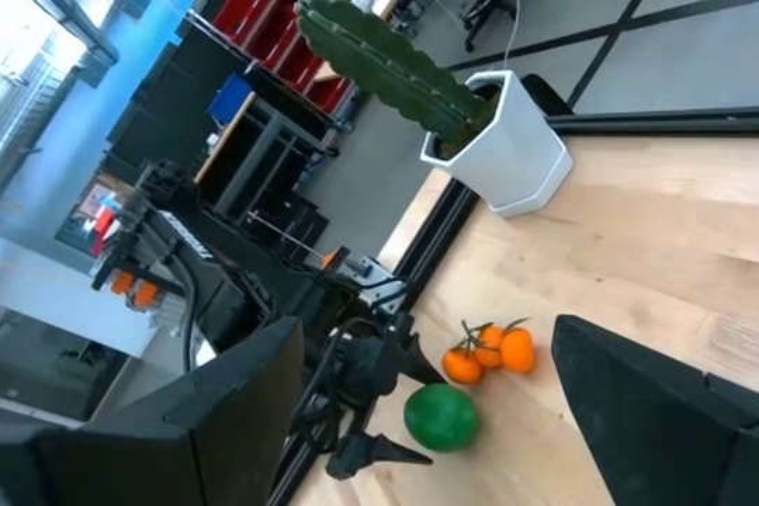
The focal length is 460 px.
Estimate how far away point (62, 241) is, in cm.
441.3
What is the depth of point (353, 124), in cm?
448.8
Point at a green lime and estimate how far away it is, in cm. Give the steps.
Location: (442, 416)
Endpoints: (405, 418), (478, 418)
Size in the image = 478 - 405 = 73 px
Physical size ≈ 7.4 cm
Distance = focal length * physical size / size in the image = 460 * 7.4 / 73 = 46.6 cm
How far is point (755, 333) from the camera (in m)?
0.325
